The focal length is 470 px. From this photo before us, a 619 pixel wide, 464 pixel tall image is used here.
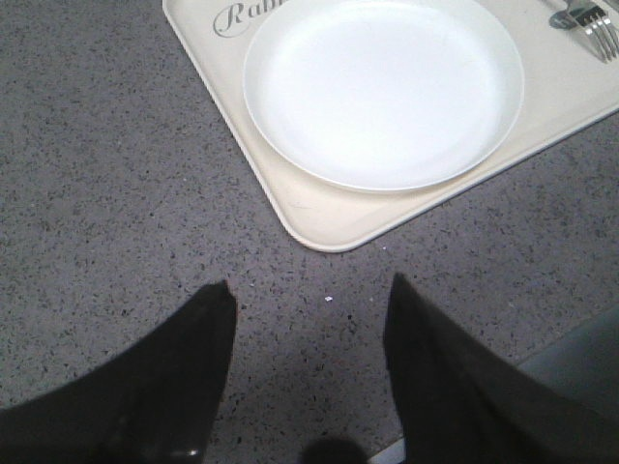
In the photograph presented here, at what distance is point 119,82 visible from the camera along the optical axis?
35.3 centimetres

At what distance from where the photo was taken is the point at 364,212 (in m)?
0.292

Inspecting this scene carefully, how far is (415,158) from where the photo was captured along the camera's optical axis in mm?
307

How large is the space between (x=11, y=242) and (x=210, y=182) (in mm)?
127

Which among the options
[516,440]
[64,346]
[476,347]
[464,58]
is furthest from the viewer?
[464,58]

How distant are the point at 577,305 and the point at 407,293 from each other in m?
0.195

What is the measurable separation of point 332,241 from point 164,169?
124 mm

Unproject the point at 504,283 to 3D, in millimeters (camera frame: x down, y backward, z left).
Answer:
(41, -268, -109)

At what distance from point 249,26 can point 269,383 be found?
0.863 feet

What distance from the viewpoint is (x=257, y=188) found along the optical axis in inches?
12.03

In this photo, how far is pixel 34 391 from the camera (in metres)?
0.256

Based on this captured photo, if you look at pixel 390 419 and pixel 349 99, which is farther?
pixel 349 99

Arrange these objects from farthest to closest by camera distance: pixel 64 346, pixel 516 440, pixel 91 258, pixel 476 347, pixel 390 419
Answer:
pixel 91 258, pixel 64 346, pixel 390 419, pixel 476 347, pixel 516 440

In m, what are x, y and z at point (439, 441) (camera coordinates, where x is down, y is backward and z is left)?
(0.042, -0.088, -0.024)

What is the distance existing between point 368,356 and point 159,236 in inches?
5.68

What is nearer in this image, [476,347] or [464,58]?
[476,347]

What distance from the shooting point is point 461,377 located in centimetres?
8.0

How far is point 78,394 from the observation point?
0.072m

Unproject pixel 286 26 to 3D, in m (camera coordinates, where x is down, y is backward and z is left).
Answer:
(-0.136, -0.351, 0.017)

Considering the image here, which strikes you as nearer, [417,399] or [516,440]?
[516,440]

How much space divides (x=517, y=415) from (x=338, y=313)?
20.0 centimetres

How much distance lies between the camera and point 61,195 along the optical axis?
31.1 centimetres

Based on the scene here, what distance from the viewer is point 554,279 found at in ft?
0.878
